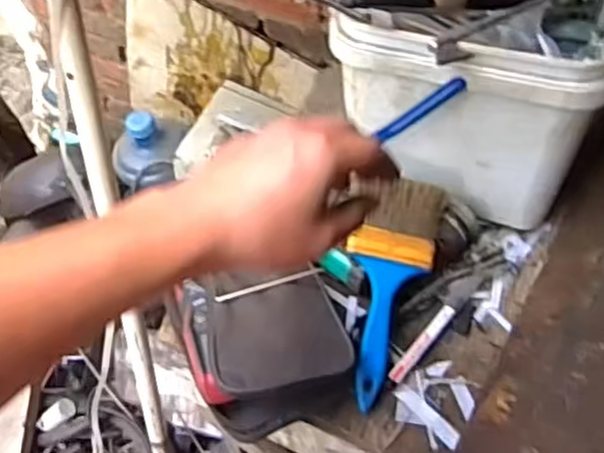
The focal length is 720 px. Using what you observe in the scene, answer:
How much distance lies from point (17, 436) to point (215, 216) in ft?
3.384

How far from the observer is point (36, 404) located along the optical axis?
1240mm

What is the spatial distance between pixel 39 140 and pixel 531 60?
1.536m

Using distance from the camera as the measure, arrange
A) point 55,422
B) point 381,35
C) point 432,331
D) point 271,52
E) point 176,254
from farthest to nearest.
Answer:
1. point 55,422
2. point 271,52
3. point 432,331
4. point 381,35
5. point 176,254

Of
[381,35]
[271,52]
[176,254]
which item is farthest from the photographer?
[271,52]

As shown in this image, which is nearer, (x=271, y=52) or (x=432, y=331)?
(x=432, y=331)

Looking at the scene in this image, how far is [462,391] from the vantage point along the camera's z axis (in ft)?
1.900

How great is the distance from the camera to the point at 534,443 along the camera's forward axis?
0.548 metres

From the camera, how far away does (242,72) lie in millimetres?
1183

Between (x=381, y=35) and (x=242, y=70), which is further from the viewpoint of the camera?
(x=242, y=70)

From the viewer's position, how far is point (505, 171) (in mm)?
599

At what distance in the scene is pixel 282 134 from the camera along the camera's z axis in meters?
0.382

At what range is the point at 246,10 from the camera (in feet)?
3.583

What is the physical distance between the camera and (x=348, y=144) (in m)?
0.392

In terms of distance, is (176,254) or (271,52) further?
(271,52)

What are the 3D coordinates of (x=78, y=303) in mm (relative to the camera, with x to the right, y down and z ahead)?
(-101, 35, 321)

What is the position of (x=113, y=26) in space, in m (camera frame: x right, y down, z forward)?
(-0.338, -0.359, 1.277)

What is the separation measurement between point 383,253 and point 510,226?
0.443 feet

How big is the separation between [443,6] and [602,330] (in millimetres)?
289

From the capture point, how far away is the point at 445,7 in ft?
1.847

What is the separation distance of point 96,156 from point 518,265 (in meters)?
0.463

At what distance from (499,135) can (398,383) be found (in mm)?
214

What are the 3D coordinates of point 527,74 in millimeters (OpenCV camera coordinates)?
(160, -108, 514)
